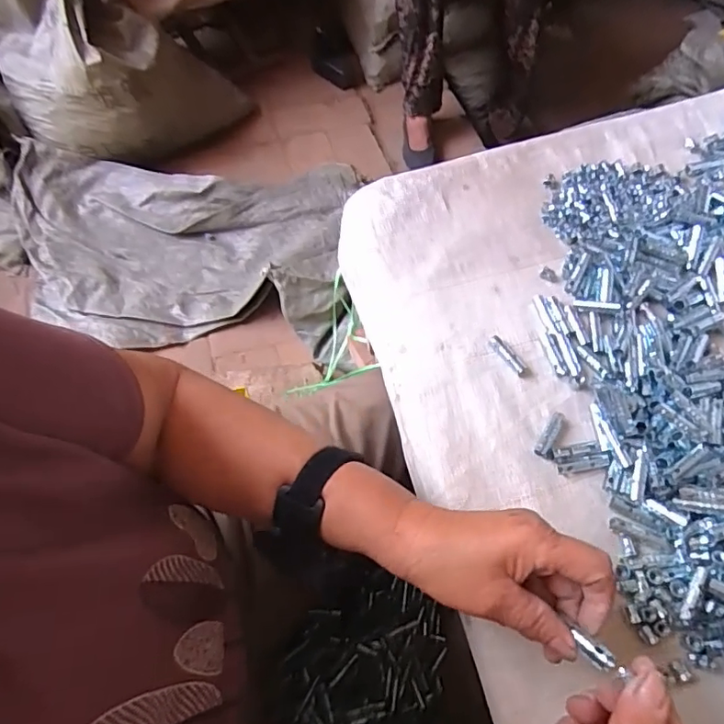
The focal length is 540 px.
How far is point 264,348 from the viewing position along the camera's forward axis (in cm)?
102.5

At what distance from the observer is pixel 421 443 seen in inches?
18.21

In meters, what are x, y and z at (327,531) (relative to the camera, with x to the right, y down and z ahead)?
(-0.022, 0.112, 0.362)

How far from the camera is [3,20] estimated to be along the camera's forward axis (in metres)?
1.055

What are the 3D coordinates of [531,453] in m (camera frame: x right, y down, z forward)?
(0.142, 0.076, 0.446)

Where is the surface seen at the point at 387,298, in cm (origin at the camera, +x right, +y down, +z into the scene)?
(2.6, -6.2, 52.7)

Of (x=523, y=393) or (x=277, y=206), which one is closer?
(x=523, y=393)

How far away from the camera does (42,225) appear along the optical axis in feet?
3.447

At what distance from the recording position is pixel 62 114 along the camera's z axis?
1023 mm

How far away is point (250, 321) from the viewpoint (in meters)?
1.065

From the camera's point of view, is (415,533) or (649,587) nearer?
(415,533)

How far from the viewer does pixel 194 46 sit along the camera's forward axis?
51.06 inches

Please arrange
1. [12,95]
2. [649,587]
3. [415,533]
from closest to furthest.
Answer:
1. [415,533]
2. [649,587]
3. [12,95]

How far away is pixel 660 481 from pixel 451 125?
106.3cm

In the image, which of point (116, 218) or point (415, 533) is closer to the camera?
point (415, 533)

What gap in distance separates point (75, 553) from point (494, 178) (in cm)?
50.2

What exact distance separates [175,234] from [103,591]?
0.940 meters

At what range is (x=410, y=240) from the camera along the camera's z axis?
0.545 m

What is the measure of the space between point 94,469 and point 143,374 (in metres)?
0.088

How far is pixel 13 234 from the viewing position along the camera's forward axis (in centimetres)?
106.0

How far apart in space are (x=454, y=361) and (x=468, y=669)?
40.5cm

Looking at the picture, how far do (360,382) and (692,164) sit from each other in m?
0.427

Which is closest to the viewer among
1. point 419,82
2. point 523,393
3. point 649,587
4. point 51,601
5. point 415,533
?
point 51,601
